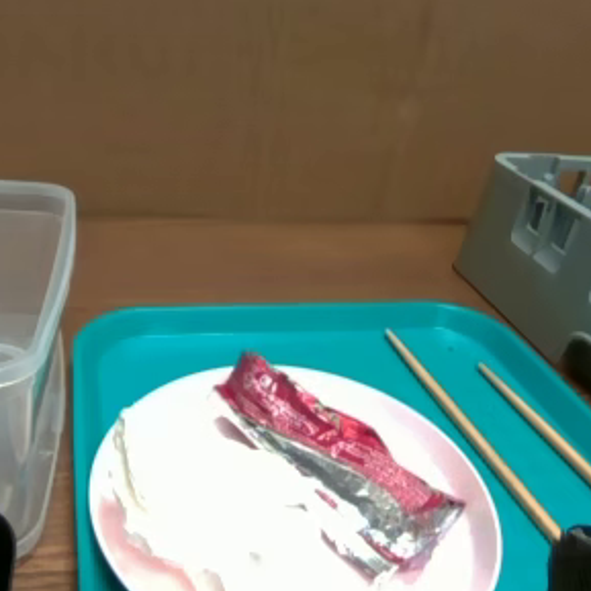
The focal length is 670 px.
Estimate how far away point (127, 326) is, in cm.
42.9
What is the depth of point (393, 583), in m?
0.284
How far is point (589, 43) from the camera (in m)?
0.606
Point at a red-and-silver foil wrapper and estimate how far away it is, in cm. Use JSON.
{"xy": [393, 516], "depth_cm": 28.7}
